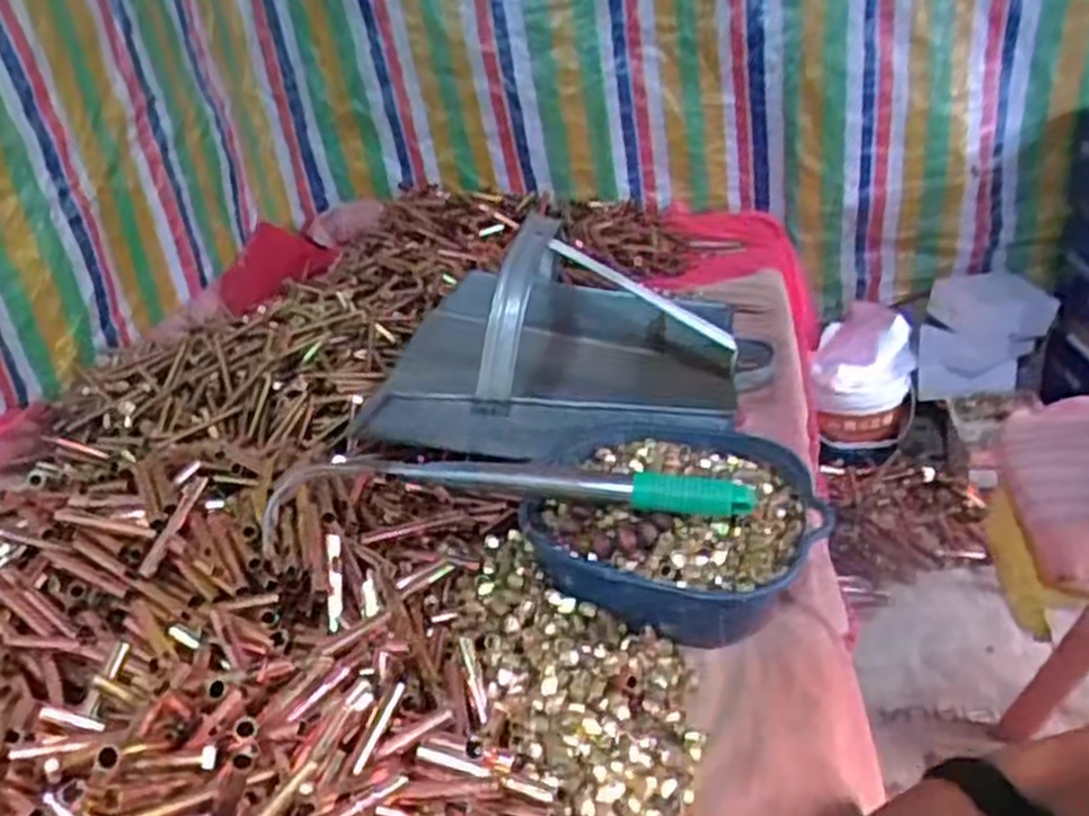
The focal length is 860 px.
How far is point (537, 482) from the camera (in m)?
0.632
